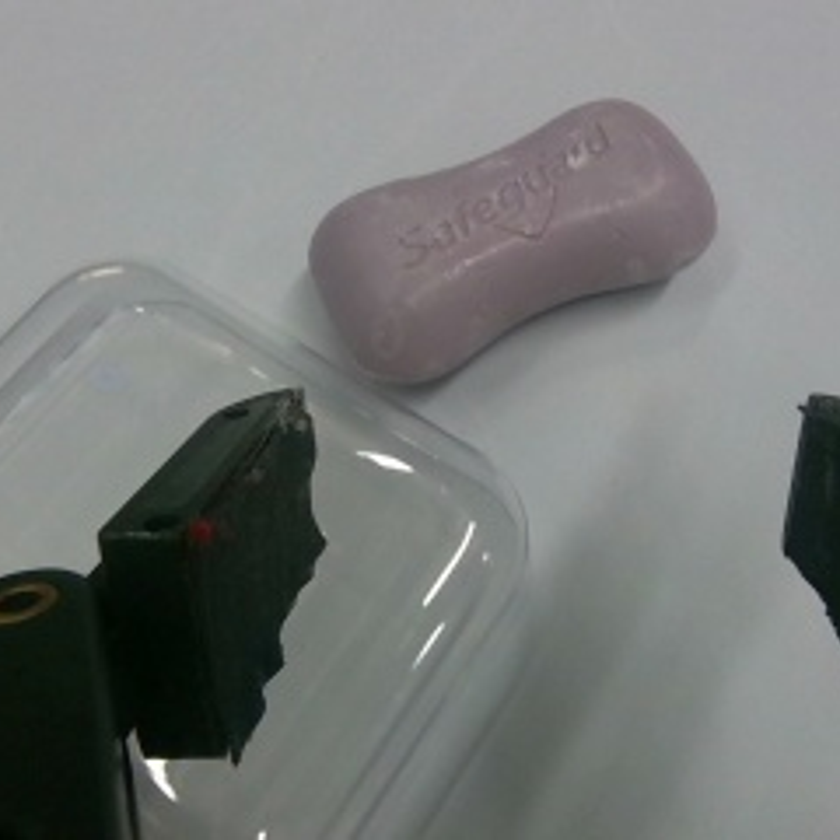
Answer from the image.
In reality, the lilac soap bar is 3.8 centimeters wide.
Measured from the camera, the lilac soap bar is 16.9 centimeters away.
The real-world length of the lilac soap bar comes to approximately 9.1 centimeters.
